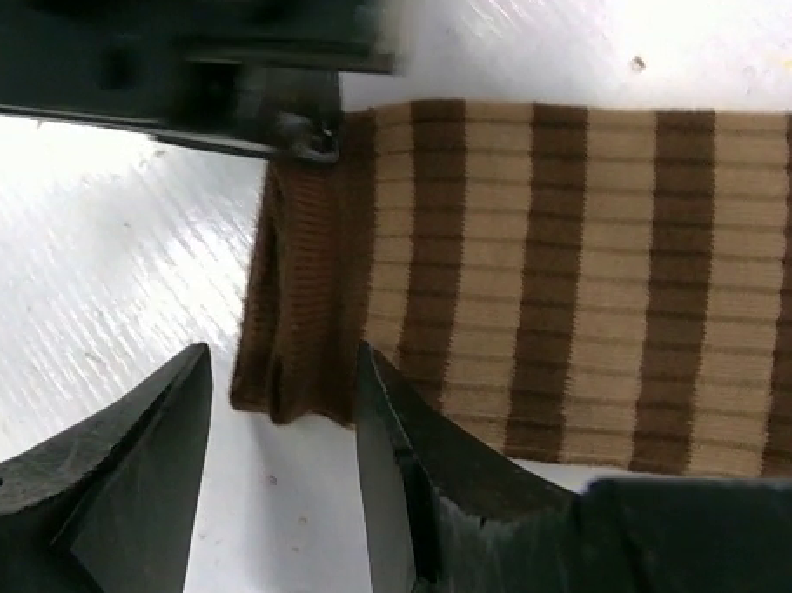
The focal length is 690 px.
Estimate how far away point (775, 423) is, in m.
0.141
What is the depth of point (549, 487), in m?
0.077
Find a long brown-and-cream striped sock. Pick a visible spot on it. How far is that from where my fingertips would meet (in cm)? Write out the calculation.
Where the fingertips would meet: pixel (280, 365), depth ≈ 14.9 cm
Long brown-and-cream striped sock: pixel (606, 287), depth ≈ 14.7 cm
Forward = object depth − fingertip depth = 14.7 − 14.9 = -0.2 cm
Right of the fingertips ≈ 7.0 cm
Down from the fingertips ≈ -1.7 cm
Distance = √(forward² + right² + down²) = √((-0.2)² + 7.0² + (-1.7)²) = 7.2 cm
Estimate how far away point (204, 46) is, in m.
0.061
